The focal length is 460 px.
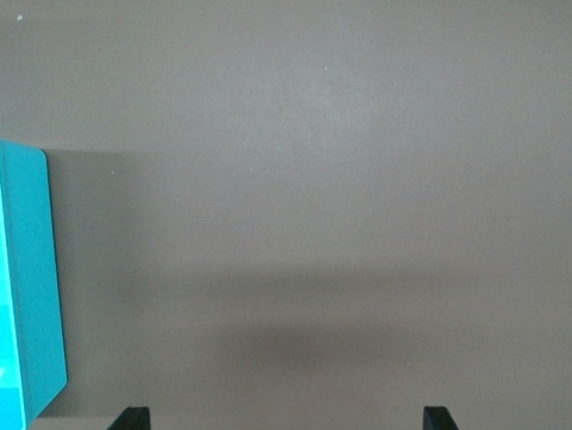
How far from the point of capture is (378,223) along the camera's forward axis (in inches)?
21.86

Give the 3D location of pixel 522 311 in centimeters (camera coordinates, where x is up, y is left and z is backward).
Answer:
(-12.1, -29.8, -55.4)

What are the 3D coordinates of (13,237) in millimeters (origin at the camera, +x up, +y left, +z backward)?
(-24, 281, -493)

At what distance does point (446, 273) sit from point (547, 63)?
0.272 m

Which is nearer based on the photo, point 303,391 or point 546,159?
point 546,159

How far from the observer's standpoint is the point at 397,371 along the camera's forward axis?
571 mm

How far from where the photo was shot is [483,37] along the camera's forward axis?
1.729ft

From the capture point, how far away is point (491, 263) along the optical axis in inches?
21.68

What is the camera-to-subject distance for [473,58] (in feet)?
1.738

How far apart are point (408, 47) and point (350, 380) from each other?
1.353 ft

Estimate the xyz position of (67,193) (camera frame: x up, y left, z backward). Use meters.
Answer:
(0.025, 0.264, -0.576)

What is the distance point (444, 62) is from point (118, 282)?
0.474m

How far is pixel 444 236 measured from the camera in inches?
21.71

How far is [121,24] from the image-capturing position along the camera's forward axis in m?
0.553

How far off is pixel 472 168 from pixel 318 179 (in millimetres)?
186

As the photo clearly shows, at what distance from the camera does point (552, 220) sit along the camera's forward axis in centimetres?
54.1

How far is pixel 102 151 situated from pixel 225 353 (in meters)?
0.287

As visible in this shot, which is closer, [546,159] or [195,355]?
[546,159]

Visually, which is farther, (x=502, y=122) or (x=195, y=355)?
(x=195, y=355)

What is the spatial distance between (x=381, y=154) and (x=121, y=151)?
30.9 centimetres

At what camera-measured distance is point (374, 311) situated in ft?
1.857
